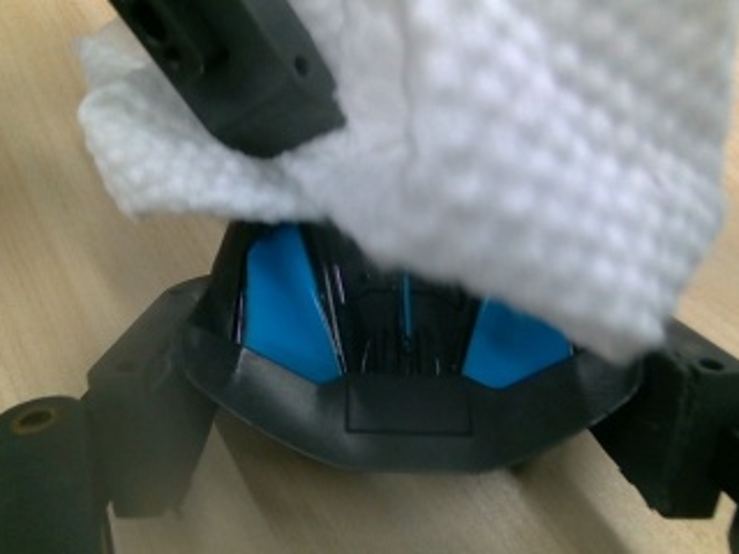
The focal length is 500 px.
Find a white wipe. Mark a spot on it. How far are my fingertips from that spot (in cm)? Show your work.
Where the fingertips would meet: at (385, 305), depth ≈ 11.2 cm
White wipe: at (513, 174), depth ≈ 5.5 cm
Ahead = object depth - fingertip depth = 5.5 - 11.2 = -5.7 cm
Right of the fingertips ≈ 1.0 cm
Down from the fingertips ≈ -1.8 cm
Total distance = √(ahead² + right² + down²) = √((-5.7)² + 1.0² + (-1.8)²) = 6.1 cm
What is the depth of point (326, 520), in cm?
9.2
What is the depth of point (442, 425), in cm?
6.1
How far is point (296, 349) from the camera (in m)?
0.068
